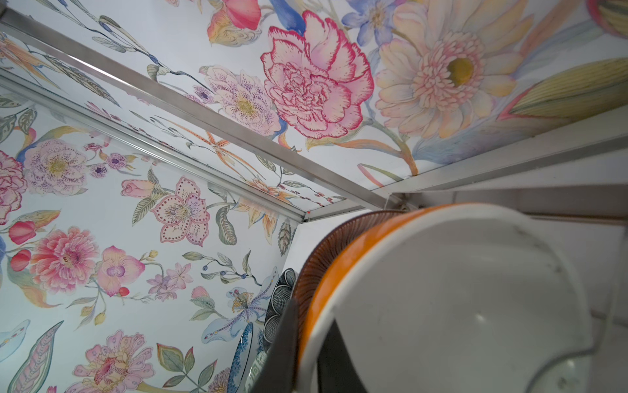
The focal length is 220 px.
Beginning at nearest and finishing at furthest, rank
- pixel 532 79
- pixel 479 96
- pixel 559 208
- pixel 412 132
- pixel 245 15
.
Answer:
pixel 559 208 → pixel 532 79 → pixel 479 96 → pixel 245 15 → pixel 412 132

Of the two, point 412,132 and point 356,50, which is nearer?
point 356,50

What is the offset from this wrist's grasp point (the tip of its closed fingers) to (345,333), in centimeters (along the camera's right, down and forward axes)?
(1.9, 1.1, 0.3)

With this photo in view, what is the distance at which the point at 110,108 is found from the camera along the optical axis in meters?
0.499

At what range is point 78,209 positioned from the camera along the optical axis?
0.518 metres

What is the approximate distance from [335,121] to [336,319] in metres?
0.237

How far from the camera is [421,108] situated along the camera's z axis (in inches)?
8.42

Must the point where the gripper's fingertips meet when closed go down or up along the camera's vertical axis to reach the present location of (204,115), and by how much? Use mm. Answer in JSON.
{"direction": "up", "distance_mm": 95}

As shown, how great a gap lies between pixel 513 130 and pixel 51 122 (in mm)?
875

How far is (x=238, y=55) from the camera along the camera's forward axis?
9.70 inches

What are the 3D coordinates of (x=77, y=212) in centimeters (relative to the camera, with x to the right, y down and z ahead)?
(-53.8, 5.8, 51.6)

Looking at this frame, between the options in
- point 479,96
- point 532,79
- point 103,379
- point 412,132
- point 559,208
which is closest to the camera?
point 559,208

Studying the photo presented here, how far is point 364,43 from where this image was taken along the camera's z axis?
18.4cm

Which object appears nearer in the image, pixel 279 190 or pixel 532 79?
pixel 532 79

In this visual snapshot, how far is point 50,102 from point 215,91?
518mm

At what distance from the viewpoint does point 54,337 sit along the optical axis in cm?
46.5

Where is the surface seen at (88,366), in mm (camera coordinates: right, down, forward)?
(-471, 368, 476)

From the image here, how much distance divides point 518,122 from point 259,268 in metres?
0.614

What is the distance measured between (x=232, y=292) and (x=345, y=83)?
0.582m

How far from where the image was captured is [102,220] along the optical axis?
0.531 m

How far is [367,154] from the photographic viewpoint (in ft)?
1.015

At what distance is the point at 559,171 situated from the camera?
15.3cm

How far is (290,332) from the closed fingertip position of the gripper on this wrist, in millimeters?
23

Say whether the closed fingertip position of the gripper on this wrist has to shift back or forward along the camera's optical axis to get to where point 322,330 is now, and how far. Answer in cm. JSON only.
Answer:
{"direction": "back", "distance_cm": 2.7}

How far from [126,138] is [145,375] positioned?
1.741 ft

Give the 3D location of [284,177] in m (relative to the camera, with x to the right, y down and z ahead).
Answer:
(-0.050, -0.019, 0.500)

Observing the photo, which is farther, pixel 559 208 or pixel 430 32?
pixel 430 32
